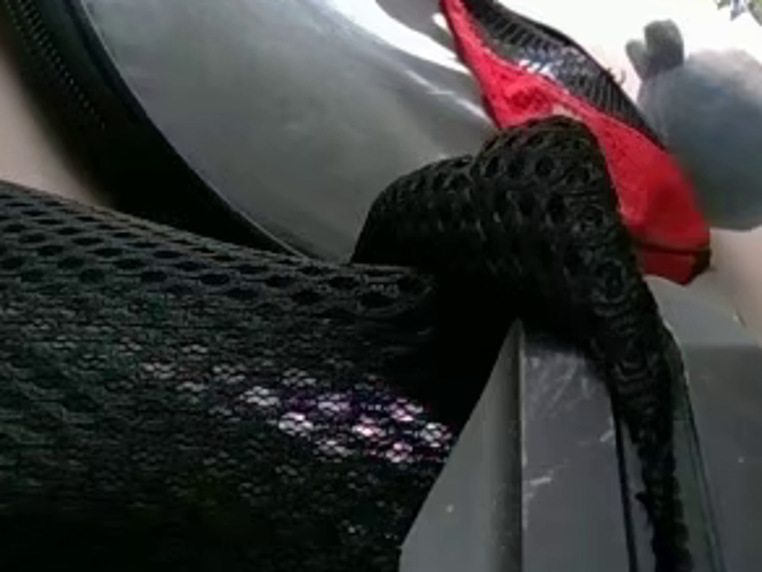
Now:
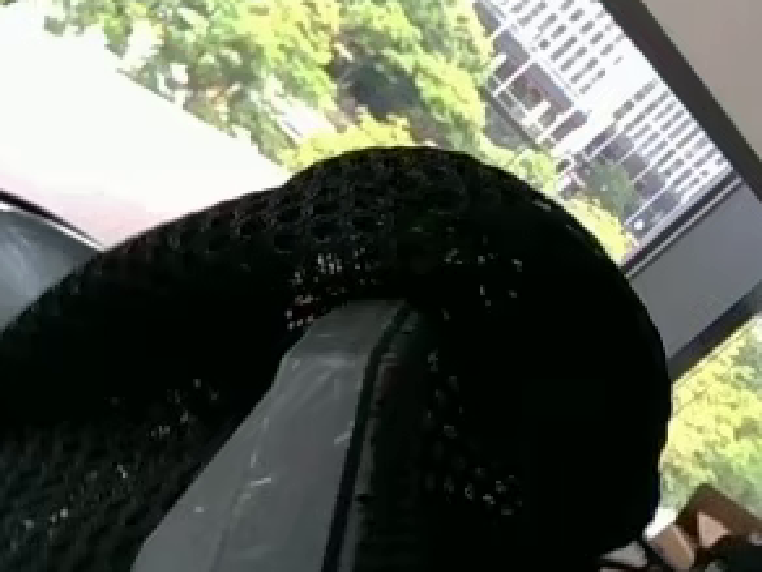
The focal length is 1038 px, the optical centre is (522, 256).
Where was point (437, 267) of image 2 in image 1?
moved
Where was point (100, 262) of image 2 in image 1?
on the gripper
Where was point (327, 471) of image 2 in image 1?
on the gripper
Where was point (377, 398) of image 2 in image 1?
on the gripper
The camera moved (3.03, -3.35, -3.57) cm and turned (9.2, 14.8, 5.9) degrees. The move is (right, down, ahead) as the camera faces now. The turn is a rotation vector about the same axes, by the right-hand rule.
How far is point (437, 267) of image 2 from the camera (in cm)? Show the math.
Match in image 1: it moved, so can't triangulate
Depth ≈ 10.0 cm
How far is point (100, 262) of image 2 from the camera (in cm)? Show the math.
Match in image 1: it moves with the camera, so can't triangulate
Depth ≈ 11.4 cm
